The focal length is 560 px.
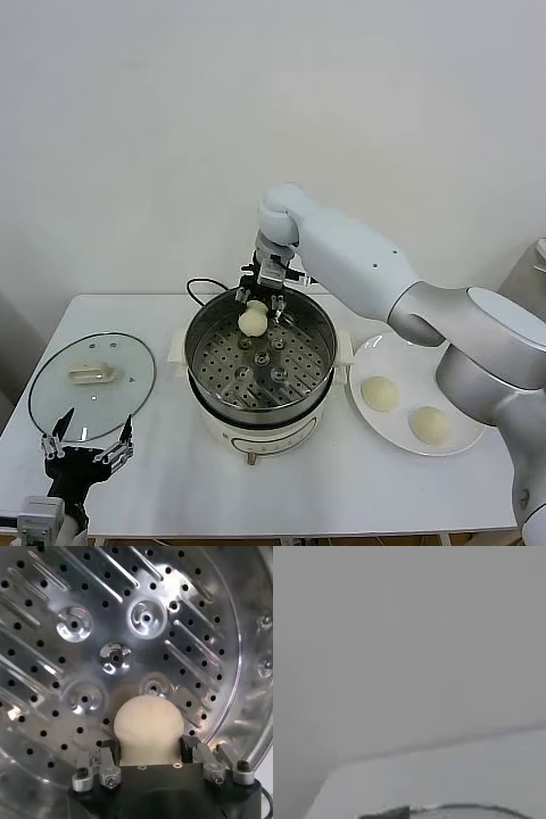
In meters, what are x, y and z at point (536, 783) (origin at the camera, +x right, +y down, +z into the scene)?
(0.130, 0.103, 0.559)

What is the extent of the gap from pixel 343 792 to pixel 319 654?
6.36 inches

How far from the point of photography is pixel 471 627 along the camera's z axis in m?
0.63

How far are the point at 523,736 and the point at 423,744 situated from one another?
0.12 meters

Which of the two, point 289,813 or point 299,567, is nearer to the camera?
point 299,567

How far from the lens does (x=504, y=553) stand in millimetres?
591

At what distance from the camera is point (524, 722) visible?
0.66 m

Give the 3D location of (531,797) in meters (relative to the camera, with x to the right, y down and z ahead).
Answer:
(0.121, 0.113, 0.541)

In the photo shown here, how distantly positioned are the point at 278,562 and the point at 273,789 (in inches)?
11.54

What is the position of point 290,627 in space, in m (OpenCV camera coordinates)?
(-0.131, -0.063, 0.665)

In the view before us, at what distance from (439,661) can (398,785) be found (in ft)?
0.49

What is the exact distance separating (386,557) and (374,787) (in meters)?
0.26

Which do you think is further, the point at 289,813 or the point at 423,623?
the point at 289,813

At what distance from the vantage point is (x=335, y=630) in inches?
25.91

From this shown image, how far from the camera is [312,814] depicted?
645 millimetres

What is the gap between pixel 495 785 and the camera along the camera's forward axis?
0.58 meters

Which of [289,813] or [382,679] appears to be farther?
[289,813]

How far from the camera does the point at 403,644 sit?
0.65 meters

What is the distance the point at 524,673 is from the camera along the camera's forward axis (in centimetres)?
63.9

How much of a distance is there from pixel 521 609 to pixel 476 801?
8.38 inches

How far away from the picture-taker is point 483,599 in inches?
24.20
